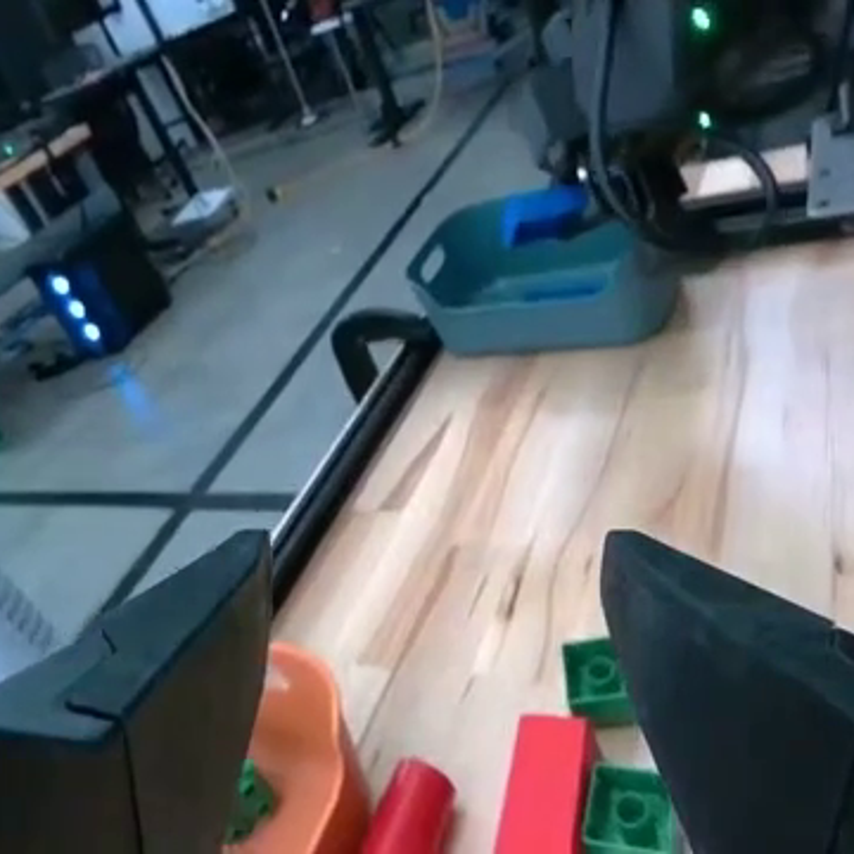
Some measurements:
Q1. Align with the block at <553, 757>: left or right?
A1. Right for the block at <553, 757>.

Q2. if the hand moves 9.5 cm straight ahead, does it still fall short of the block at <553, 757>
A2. yes

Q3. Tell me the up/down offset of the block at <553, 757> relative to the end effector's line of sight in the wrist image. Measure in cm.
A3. Go 17.1 cm down.

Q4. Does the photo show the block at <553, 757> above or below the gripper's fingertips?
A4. In the photo, the block at <553, 757> is below the gripper's fingertips.

